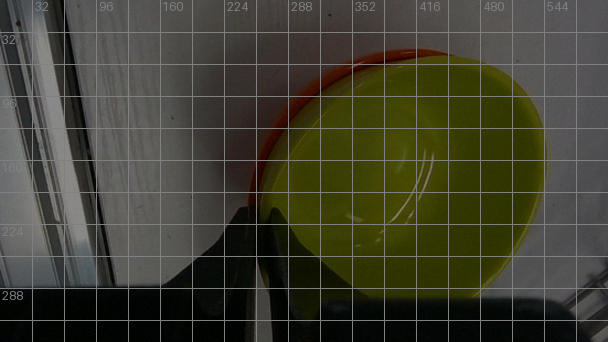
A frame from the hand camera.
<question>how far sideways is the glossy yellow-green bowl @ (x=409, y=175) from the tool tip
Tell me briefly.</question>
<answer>Should be 67 mm right.</answer>
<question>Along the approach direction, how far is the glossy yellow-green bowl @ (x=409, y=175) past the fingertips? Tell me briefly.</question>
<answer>Still 34 mm.</answer>
